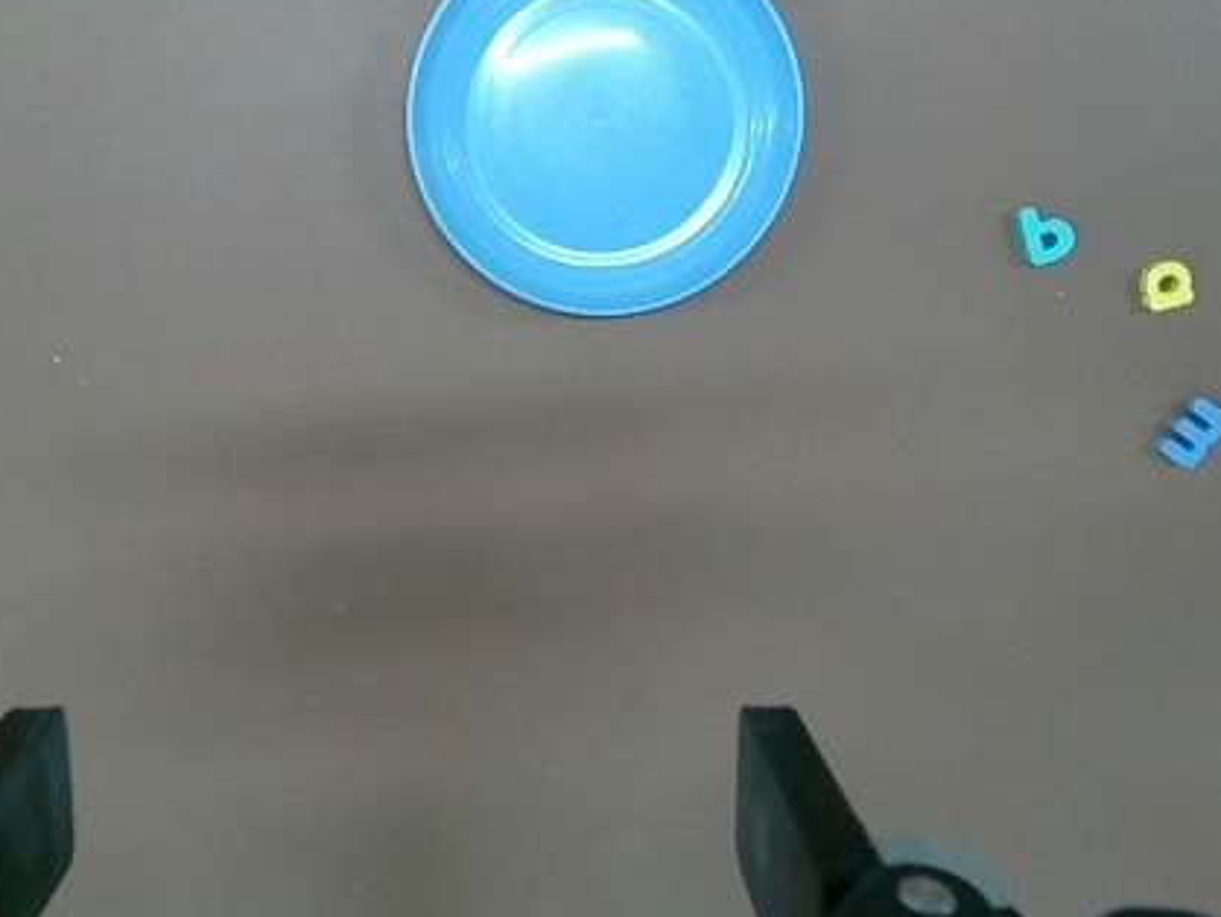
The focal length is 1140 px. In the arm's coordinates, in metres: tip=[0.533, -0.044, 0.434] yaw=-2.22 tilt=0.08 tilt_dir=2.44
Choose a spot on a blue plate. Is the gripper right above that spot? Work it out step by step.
Blue plate: at (603, 109)
Going straight down, the gripper lands at: (463, 287)
Error right in the picture ~ 0.072 m
Error up in the picture ~ 0.091 m
Picture right, in the arm's axes = (cos(yaw), sin(yaw)) = (cos(-2.22), sin(-2.22)) = (-0.605, -0.797)
Picture up, in the arm's axes = (-sin(yaw), cos(yaw)) = (0.797, -0.605)
Move = error right * picture right + error up * picture up = 0.072 * (-0.605, -0.797) + 0.091 * (0.797, -0.605) = (0.029, -0.112) m
Goal = tip + move = (0.533, -0.044) + (0.029, -0.112) = (0.562, -0.156) m
Length of the move = sqrt(0.029**2 + (-0.112)**2) = 0.116 m
Lined up (within 0.02 m)? 0.116 >= 0.02, so no
